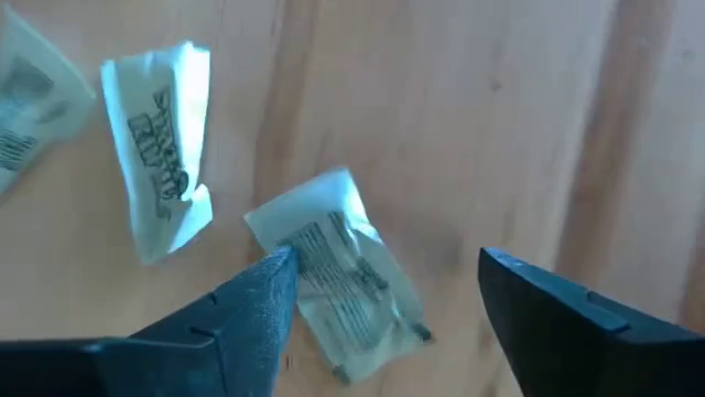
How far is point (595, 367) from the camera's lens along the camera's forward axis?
0.062 m

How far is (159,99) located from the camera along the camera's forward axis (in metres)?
0.103

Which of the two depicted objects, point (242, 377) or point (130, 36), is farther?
point (130, 36)

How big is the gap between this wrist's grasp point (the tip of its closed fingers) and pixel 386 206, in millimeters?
17

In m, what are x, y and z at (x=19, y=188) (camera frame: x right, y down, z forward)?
(-0.103, -0.004, 0.107)

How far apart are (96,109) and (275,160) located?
5.5 cm

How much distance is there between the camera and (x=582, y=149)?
11.0 cm

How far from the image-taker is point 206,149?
0.108 meters

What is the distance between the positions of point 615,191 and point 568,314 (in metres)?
0.064

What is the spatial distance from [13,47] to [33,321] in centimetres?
8.3

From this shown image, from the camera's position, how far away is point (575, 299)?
0.071 m

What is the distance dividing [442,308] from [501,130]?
0.058 m

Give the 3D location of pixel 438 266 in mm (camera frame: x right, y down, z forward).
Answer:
(25, 21, 112)

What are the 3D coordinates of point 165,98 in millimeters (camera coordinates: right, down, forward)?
(-56, -30, 103)

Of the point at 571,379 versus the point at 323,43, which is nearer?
the point at 571,379

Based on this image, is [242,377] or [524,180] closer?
[242,377]

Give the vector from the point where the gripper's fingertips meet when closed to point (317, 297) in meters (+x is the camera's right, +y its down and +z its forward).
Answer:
(-0.023, 0.011, 0.002)

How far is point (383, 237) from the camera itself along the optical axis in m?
0.111

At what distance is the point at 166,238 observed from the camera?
0.107m

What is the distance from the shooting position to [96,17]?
105mm

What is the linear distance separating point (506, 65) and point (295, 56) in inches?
2.50

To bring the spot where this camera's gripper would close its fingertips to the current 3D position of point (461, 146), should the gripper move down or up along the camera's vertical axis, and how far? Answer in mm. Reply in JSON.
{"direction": "up", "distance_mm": 35}

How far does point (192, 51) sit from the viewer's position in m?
0.104

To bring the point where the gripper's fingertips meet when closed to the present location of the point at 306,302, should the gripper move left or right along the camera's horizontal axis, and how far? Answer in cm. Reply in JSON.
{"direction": "left", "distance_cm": 2.7}

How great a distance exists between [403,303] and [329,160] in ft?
0.165
